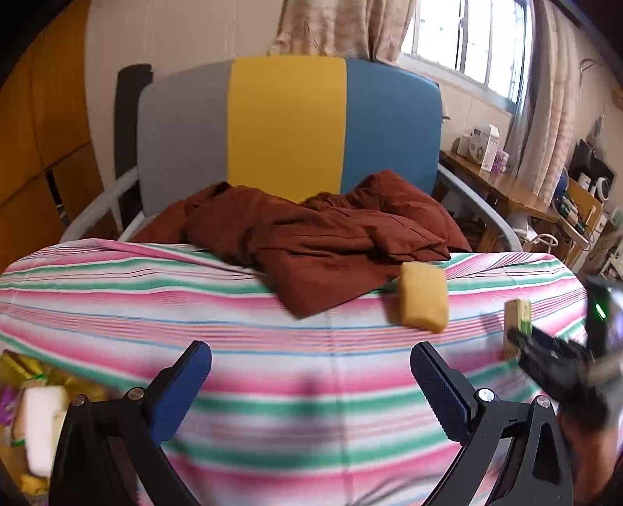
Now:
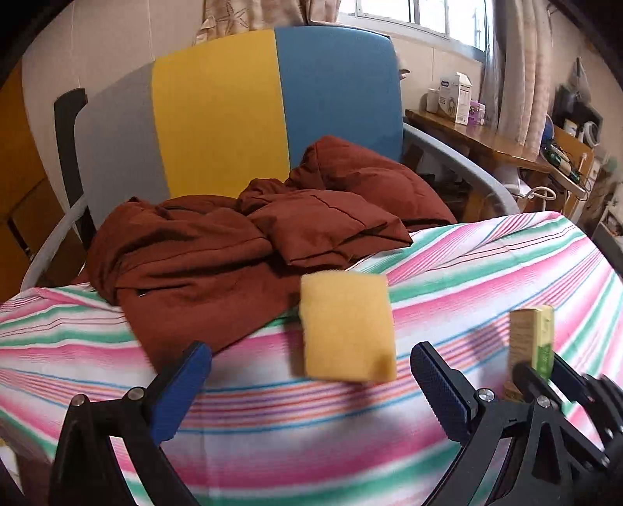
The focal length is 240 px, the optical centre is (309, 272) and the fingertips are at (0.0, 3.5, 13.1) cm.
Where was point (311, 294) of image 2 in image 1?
[409, 272]
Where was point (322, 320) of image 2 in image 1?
[415, 288]
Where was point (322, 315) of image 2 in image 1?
[416, 285]
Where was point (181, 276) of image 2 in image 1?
[322, 250]
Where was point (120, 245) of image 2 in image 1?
[274, 217]
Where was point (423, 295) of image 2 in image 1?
[456, 291]
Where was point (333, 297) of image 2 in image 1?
[421, 276]
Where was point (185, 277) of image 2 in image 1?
[324, 250]
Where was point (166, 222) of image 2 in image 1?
[302, 209]
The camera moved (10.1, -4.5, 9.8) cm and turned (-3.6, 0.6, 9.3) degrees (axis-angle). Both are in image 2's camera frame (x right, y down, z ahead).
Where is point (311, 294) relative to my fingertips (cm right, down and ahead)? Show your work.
Same point in image 1: (409, 272)
Lens distortion: too large to triangulate
Estimated depth ≈ 14.4 cm
Right of the camera = (x − centre x) × depth / focal length = (311 − 309) × 14.4 / 240 = 0.1 cm
Down from the camera = (y − centre y) × depth / focal length = (294 − 272) × 14.4 / 240 = 1.3 cm
Offset = (right, down, depth) − fingertips = (0.1, 1.3, 14.4) − (0.0, 3.5, 13.1) = (0.1, -2.2, 1.3) cm
Between the fingers? no
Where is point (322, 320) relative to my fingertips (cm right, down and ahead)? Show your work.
Same point in image 1: (415, 288)
Lens distortion: too large to triangulate
Estimated depth ≈ 13.7 cm
Right of the camera = (x − centre x) × depth / focal length = (322 − 309) × 13.7 / 240 = 0.7 cm
Down from the camera = (y − centre y) × depth / focal length = (320 − 272) × 13.7 / 240 = 2.7 cm
Offset = (right, down, depth) − fingertips = (0.7, 2.7, 13.7) − (0.0, 3.5, 13.1) = (0.7, -0.8, 0.6) cm
Between the fingers? maybe
